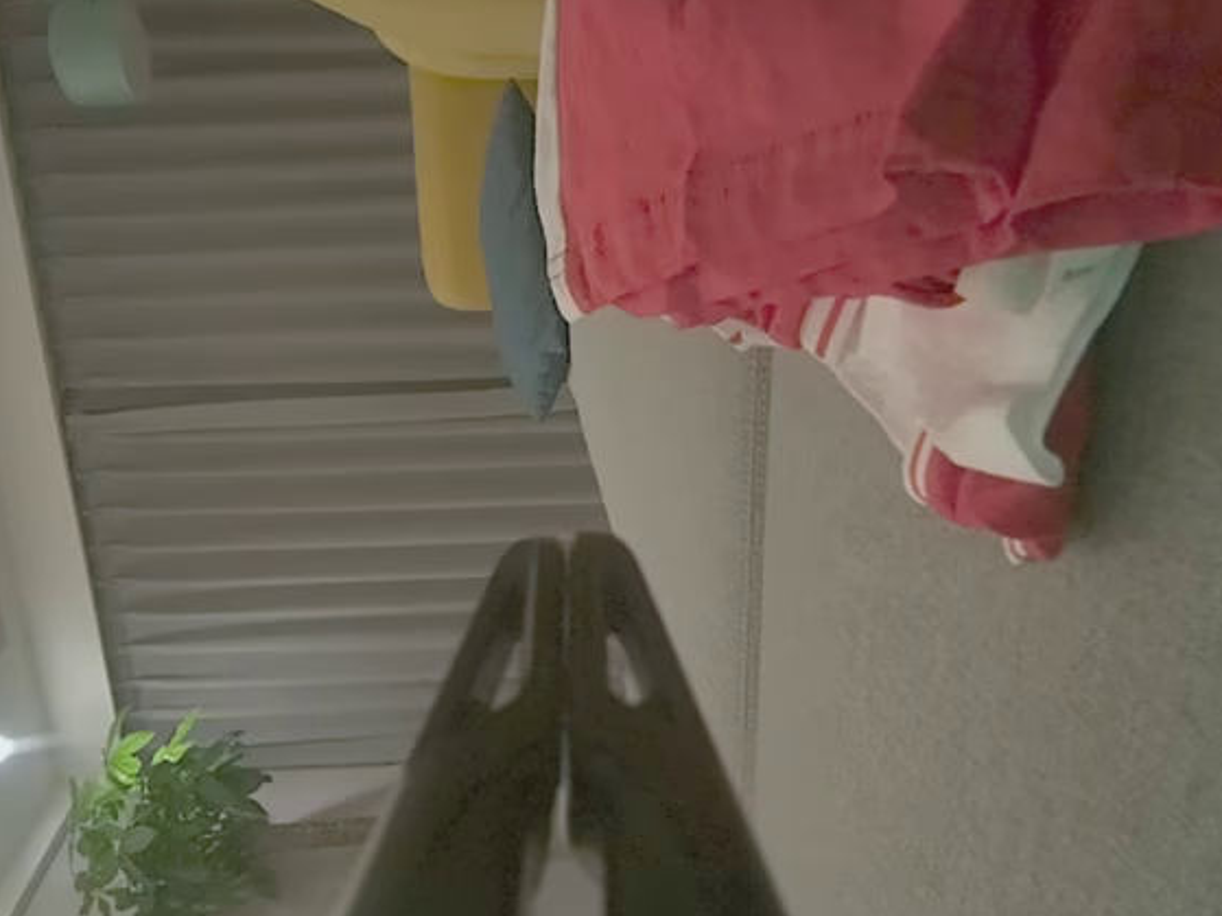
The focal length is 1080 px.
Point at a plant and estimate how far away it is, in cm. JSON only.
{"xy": [171, 871], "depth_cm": 349.8}
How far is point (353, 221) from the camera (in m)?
3.774
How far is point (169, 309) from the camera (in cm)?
384.0
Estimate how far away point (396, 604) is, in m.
4.253
